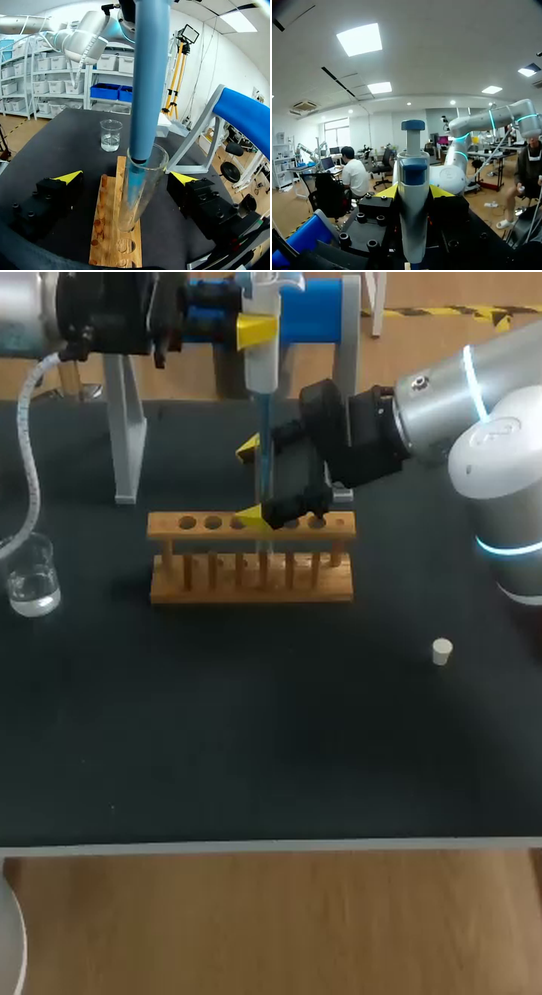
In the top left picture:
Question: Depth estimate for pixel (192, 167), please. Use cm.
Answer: The depth of pixel (192, 167) is 34.0 cm.

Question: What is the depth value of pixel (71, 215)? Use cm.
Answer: Measured from the camera, pixel (71, 215) is 16.8 cm away.

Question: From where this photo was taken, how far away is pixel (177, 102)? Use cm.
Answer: From where the picture was taken, pixel (177, 102) is about 230.2 cm away.

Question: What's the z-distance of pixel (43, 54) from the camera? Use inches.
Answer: The estimated depth of pixel (43, 54) from the camera is 55.9 in.

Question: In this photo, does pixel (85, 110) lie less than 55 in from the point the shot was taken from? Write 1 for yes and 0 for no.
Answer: 1

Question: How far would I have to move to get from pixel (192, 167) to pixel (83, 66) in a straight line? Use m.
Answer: Going straight from pixel (192, 167) to pixel (83, 66) covers 1.968 m.

